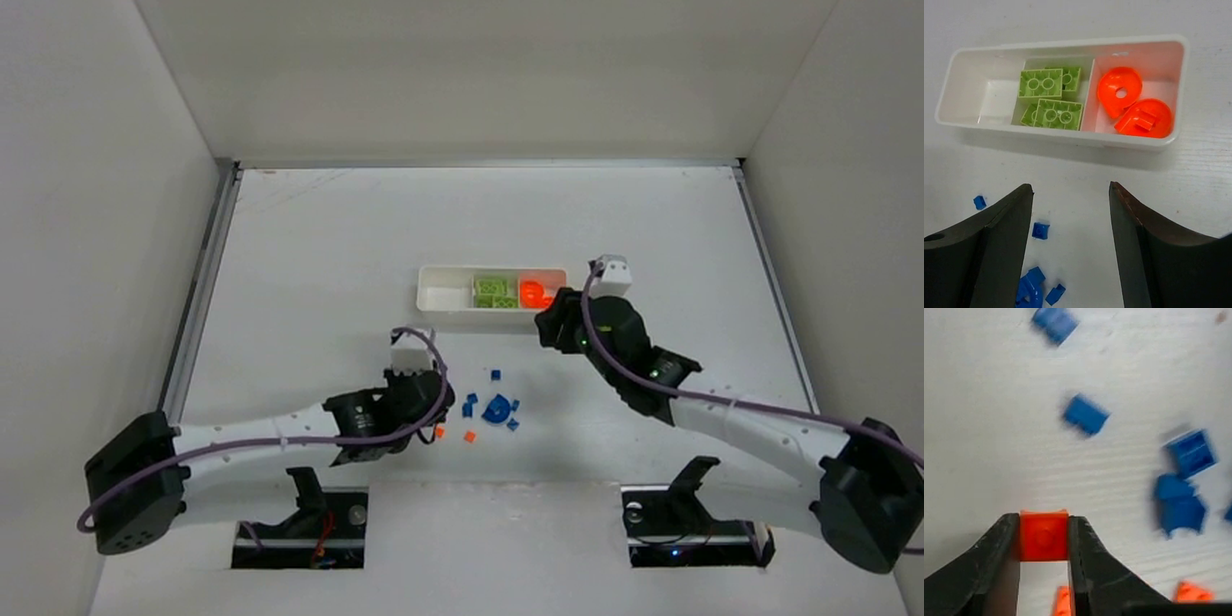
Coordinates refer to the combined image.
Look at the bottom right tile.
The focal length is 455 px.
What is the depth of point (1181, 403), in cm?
19.8
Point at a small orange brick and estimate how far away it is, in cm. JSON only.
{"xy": [1042, 535], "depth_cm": 14.6}
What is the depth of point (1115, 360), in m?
0.191
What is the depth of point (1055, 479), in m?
0.189
